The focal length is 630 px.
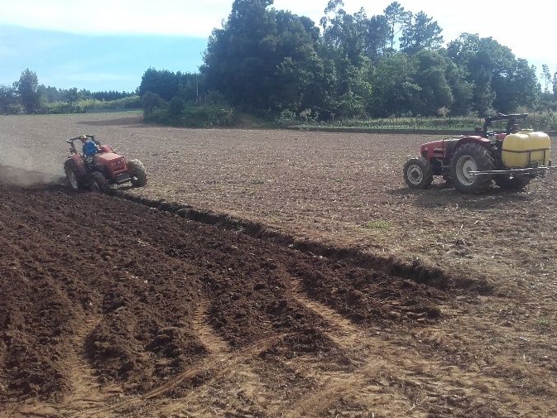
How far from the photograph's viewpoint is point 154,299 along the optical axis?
24.6 ft

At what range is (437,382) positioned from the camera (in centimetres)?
507

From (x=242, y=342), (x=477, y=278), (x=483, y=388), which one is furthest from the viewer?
(x=477, y=278)

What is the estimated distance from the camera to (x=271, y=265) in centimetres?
867

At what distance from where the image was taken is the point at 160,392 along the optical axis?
208 inches

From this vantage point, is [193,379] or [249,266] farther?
[249,266]

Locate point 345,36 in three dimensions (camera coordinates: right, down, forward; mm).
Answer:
(8209, -21091, 76921)

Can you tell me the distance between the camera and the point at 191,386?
17.6 feet

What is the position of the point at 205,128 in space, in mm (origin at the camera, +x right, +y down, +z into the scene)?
(-6765, -7485, 59202)

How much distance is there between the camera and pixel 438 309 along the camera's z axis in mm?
6573

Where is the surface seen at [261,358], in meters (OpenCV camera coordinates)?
(-0.16, 1.36, 5.80)

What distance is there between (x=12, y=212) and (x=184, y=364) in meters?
9.52

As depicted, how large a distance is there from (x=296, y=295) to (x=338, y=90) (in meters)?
61.8

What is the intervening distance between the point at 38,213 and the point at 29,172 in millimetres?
9332

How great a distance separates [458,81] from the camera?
74.1m

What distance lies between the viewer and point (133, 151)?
30555mm

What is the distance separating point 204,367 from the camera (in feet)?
18.7

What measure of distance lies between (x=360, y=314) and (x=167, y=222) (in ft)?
20.6

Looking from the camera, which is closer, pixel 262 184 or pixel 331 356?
pixel 331 356

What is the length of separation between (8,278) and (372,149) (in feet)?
71.3

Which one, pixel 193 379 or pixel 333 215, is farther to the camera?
pixel 333 215

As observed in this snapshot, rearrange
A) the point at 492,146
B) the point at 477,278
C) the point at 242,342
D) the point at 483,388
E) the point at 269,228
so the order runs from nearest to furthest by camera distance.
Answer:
the point at 483,388
the point at 242,342
the point at 477,278
the point at 269,228
the point at 492,146

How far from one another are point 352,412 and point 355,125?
54.9m
